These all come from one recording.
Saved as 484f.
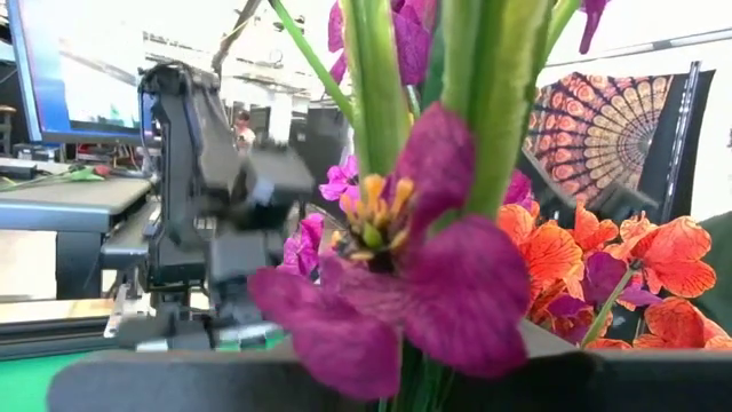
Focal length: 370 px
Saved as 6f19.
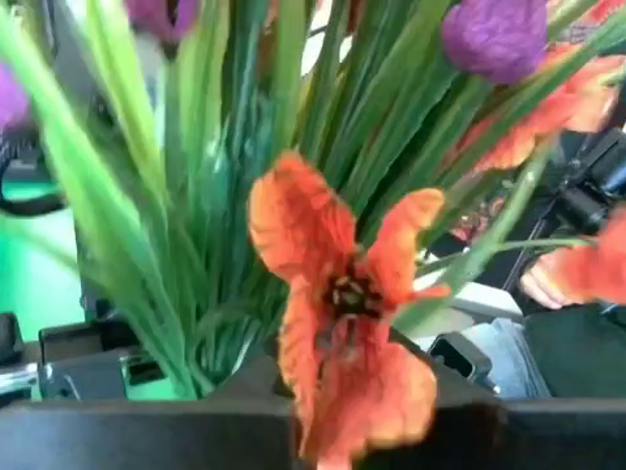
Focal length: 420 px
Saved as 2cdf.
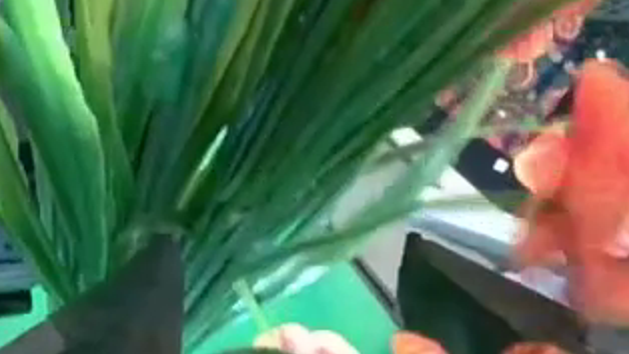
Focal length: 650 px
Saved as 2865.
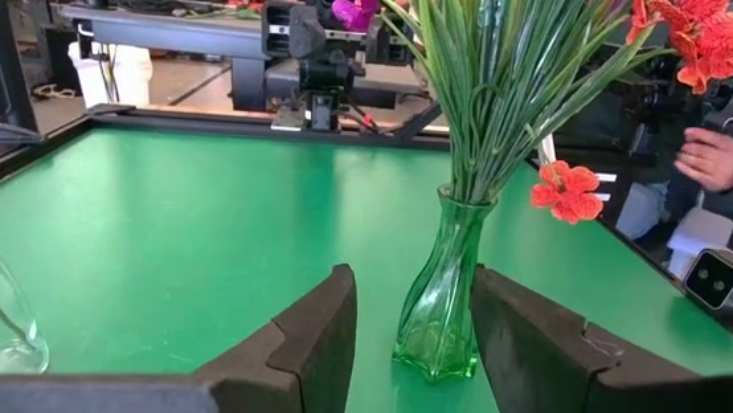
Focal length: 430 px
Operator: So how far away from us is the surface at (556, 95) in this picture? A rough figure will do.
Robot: around 0.22 m
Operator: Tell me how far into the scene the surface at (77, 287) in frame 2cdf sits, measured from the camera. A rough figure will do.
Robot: around 0.12 m
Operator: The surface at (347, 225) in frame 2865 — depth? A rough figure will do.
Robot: around 0.48 m
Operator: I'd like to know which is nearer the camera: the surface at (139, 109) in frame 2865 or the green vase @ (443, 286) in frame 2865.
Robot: the green vase @ (443, 286) in frame 2865
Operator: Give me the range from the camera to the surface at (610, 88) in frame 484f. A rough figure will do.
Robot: around 1.99 m
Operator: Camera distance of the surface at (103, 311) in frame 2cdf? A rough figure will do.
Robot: around 0.07 m
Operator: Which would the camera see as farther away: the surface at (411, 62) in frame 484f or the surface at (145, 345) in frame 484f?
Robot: the surface at (145, 345) in frame 484f
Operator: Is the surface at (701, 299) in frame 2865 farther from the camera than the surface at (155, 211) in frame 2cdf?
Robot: yes
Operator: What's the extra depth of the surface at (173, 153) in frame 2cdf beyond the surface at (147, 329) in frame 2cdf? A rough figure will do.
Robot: around 0.03 m
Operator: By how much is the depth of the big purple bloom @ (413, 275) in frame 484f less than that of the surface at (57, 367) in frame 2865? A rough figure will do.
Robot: 0.20 m
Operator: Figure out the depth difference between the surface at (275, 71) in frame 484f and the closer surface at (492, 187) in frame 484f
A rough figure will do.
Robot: around 3.82 m
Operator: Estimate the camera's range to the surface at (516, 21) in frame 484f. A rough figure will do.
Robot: around 0.06 m
